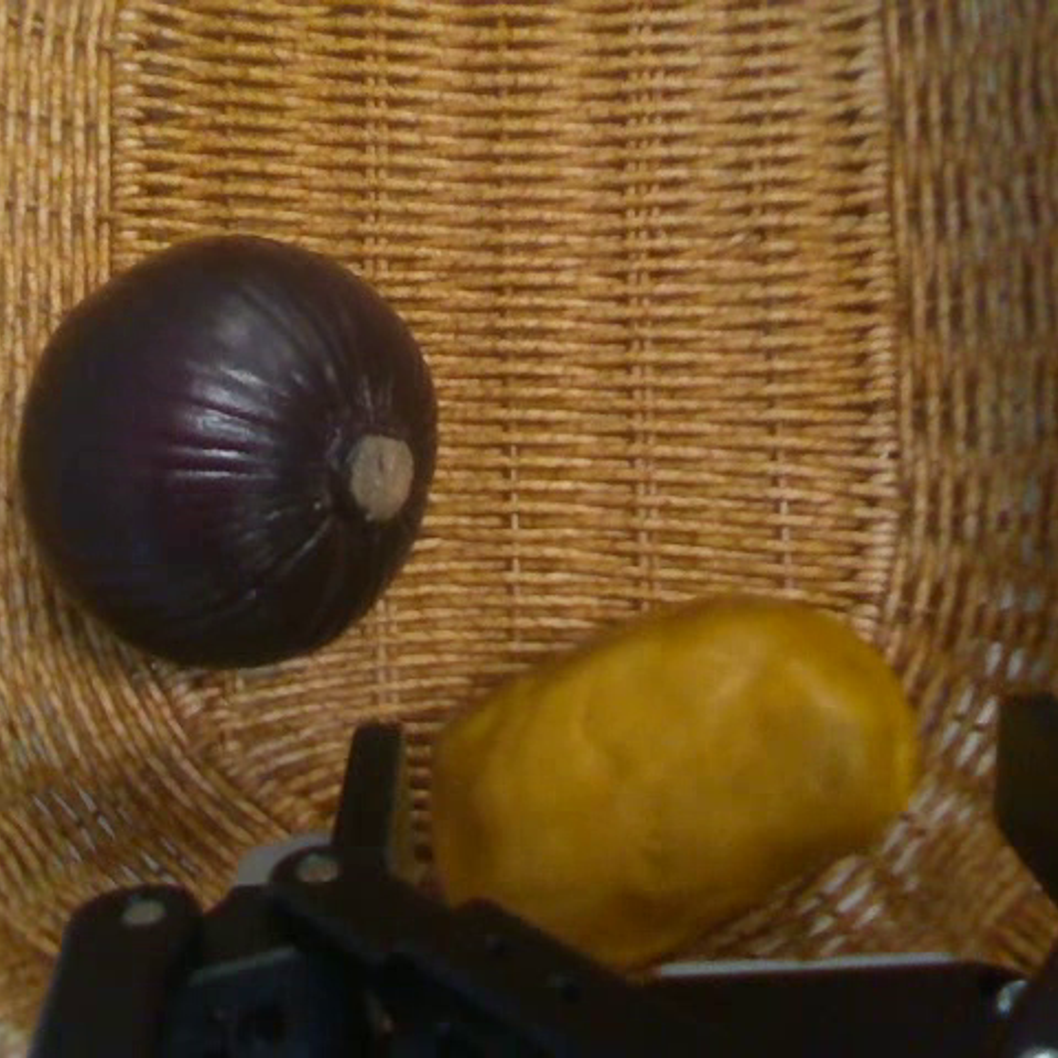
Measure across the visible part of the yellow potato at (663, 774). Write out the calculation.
Physical size ≈ 5.6 cm
Opposite edges: (590, 639), (741, 918)
Size in pixels = √((741 - 590)² + (918 - 639)²) = 317 px
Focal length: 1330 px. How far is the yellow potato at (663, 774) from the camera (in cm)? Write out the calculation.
Depth = focal length · physical size / size in pixels = 1330 · 5.6 / 317 = 23.5 cm
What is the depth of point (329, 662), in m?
0.292
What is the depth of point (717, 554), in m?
0.286
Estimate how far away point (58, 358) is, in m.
0.233
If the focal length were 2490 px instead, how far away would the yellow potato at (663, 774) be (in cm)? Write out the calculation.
Depth = focal length · physical size / size in pixels = 2490 · 5.6 / 317 = 44.0 cm
